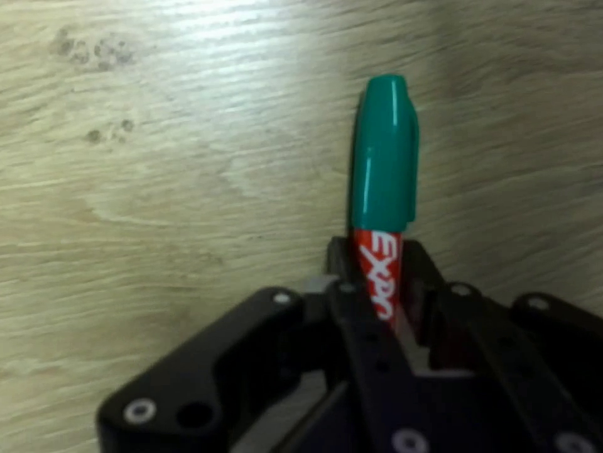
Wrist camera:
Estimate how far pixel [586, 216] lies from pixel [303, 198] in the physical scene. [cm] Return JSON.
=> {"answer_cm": 11.9}
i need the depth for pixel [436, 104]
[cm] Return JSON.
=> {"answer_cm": 17.6}
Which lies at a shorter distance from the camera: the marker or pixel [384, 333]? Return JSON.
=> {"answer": "pixel [384, 333]"}
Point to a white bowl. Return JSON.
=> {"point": null}
